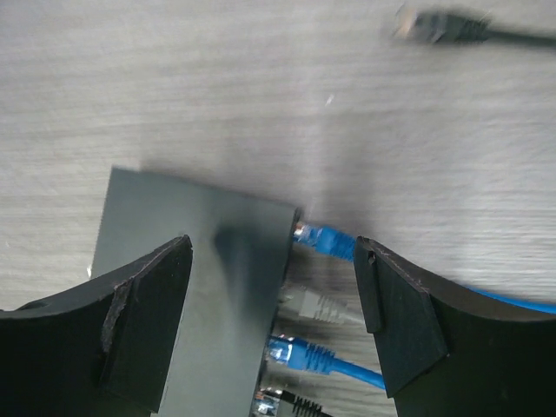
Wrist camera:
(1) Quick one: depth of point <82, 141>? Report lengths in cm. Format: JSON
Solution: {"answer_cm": 21}
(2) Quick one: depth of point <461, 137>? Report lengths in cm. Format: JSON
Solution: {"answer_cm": 17}
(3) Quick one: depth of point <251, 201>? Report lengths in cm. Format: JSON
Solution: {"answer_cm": 17}
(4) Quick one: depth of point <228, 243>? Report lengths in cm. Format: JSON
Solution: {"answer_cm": 17}
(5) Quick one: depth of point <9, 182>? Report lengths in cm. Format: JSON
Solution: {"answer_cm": 21}
